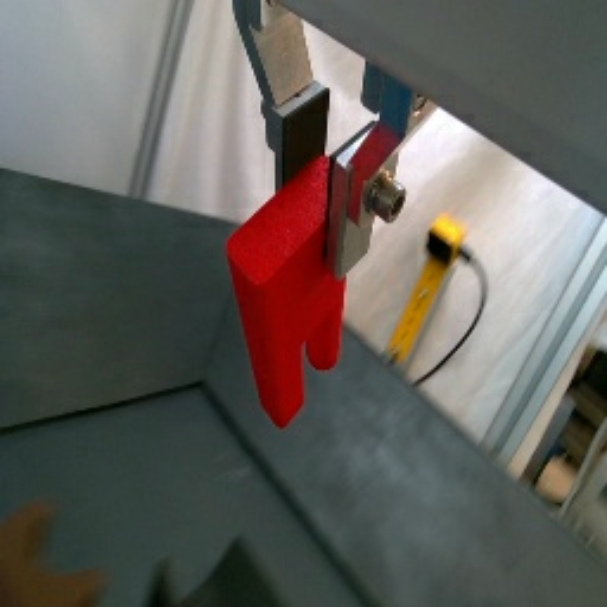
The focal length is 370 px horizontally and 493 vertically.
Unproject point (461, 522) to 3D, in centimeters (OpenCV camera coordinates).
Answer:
(19.8, 19.6, 44.3)

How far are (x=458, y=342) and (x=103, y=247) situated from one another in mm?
518

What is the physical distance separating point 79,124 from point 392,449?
2.810 ft

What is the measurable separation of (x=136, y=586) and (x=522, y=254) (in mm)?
571

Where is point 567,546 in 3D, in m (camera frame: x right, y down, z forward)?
(0.311, 0.207, 0.422)

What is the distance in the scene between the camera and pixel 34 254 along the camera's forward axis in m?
0.41

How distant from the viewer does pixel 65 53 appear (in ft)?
2.55

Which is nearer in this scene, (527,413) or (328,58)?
(527,413)

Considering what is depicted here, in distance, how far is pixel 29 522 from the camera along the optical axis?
169 millimetres

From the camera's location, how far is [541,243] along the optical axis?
20.65 inches

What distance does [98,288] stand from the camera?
458 millimetres

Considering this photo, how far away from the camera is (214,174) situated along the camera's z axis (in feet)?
2.83

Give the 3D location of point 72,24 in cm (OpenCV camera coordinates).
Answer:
(-46.8, -44.1, 76.8)

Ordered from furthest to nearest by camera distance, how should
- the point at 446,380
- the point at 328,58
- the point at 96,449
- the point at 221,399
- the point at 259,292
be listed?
the point at 328,58 → the point at 446,380 → the point at 221,399 → the point at 96,449 → the point at 259,292

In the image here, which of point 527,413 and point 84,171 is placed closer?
point 527,413

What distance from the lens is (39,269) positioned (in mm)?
408

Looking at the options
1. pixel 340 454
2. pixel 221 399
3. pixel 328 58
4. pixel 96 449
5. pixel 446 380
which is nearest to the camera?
pixel 96 449

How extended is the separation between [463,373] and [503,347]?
6.5 cm

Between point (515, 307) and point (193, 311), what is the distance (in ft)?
1.58

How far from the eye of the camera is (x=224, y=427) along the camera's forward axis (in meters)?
0.53

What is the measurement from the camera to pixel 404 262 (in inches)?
24.82

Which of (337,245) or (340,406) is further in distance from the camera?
(340,406)

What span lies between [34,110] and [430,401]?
2.902ft
